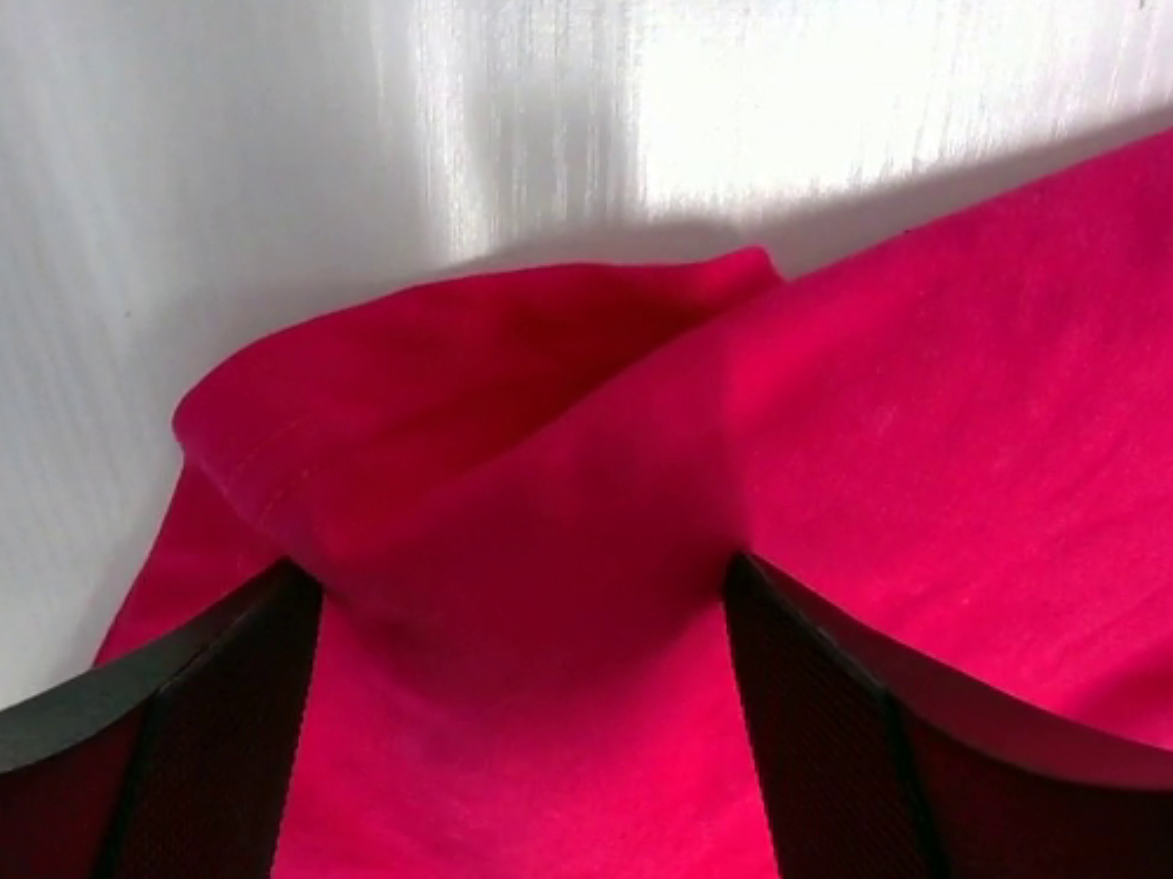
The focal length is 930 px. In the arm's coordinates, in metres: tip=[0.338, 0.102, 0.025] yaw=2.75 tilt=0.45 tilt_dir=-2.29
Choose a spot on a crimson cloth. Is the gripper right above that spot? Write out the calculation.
Crimson cloth: at (1004, 426)
Where the gripper would land: (519, 578)
Offset right in the image ≈ 0.081 m
Offset up in the image ≈ 0.022 m
Image right, in the arm's axes = (cos(yaw), sin(yaw)) = (cos(2.75), sin(2.75)) = (-0.924, 0.382)
Image up, in the arm's axes = (-sin(yaw), cos(yaw)) = (-0.382, -0.924)
Move = offset right × image right + offset up × image up = 0.081 × (-0.924, 0.382) + 0.022 × (-0.382, -0.924) = (-0.083, 0.011) m
Goal = tip + move = (0.338, 0.102) + (-0.083, 0.011) = (0.255, 0.113) m
Distance to move = √((-0.083)² + 0.011²) = 0.084 m
Lined up (within 0.02 m)? 0.084 ≥ 0.02, so no
